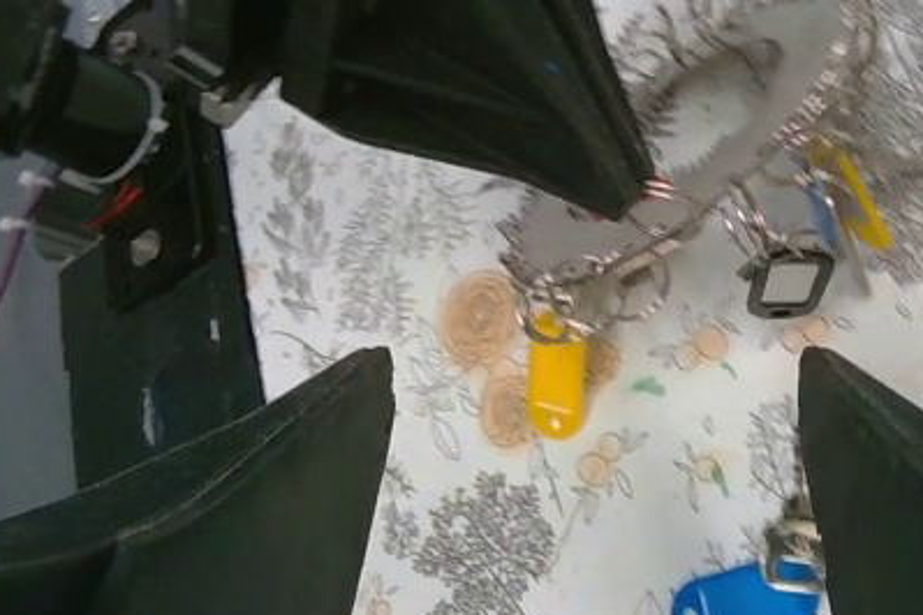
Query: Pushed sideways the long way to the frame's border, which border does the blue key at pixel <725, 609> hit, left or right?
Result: left
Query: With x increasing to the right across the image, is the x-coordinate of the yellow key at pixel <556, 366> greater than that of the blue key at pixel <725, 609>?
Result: no
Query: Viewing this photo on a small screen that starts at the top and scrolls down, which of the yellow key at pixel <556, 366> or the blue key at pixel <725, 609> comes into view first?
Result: the yellow key
